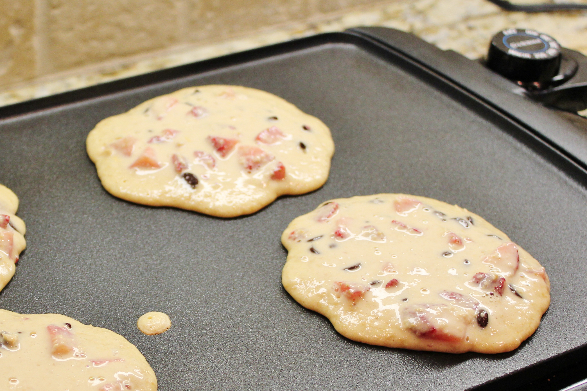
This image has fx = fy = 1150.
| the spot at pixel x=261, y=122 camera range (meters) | 0.64 |
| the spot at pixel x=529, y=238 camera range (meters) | 0.58 |
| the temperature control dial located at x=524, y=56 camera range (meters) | 0.66 |
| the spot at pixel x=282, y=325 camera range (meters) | 0.54 |
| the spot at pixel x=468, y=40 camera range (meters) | 0.82 |
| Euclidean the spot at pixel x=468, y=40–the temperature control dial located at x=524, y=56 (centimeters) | 17 |
